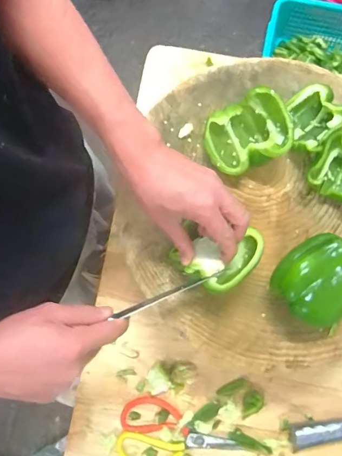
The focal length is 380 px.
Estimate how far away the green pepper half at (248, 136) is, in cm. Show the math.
Edges: (205, 152), (288, 113)
Real size ≈ 11.8 cm
Size in the image = √((288 − 205)² + (152 − 113)²) = 92 px
Distance from the camera = focal length × real size / size in the image = 380 × 11.8 / 92 = 48.7 cm
